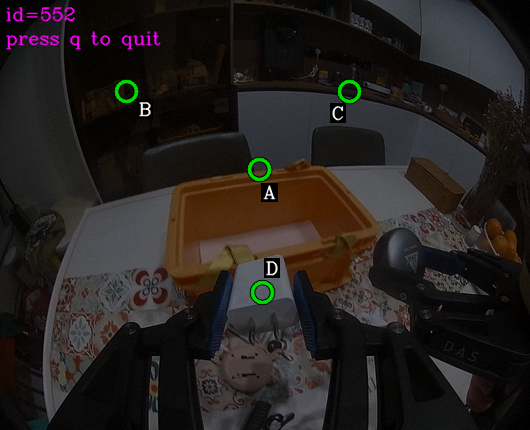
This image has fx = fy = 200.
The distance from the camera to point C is 37 inches.
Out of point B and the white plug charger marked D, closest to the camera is the white plug charger marked D.
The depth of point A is 42 inches.
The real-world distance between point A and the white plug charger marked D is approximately 40 inches.
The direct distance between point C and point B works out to 48 inches.
